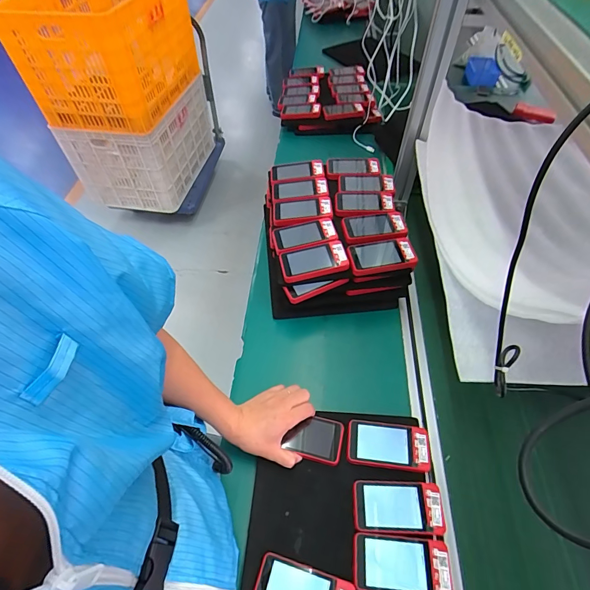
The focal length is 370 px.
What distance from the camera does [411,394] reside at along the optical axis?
635 mm

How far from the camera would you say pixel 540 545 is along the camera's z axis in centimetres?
49.7

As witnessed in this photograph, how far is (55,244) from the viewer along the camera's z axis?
21.0 cm

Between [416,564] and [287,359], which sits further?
[287,359]

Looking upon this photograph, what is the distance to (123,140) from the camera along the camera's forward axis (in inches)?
58.81

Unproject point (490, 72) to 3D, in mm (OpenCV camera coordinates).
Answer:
(764, -868, 1432)

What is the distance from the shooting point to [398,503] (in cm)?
50.8

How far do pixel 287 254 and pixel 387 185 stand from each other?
0.294 metres

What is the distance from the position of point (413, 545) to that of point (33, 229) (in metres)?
0.543

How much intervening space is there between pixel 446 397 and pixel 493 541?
21.6 centimetres

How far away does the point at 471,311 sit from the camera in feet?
1.863

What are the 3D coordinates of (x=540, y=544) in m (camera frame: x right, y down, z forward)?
(0.333, 0.339, 0.498)

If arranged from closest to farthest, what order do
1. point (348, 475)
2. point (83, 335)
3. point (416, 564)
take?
point (83, 335) → point (416, 564) → point (348, 475)

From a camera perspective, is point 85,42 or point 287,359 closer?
point 287,359

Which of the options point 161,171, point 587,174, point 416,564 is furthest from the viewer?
point 161,171

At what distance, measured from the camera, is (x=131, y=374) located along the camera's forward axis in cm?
26.2

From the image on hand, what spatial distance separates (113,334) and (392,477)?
0.454 meters

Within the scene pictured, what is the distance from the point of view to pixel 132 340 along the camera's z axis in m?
0.258

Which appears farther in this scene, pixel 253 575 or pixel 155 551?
pixel 253 575

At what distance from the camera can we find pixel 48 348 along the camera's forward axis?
0.704ft

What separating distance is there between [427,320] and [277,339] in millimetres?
311

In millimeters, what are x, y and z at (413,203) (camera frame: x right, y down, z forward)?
(328, -253, 1014)

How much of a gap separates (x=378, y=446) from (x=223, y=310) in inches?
53.73
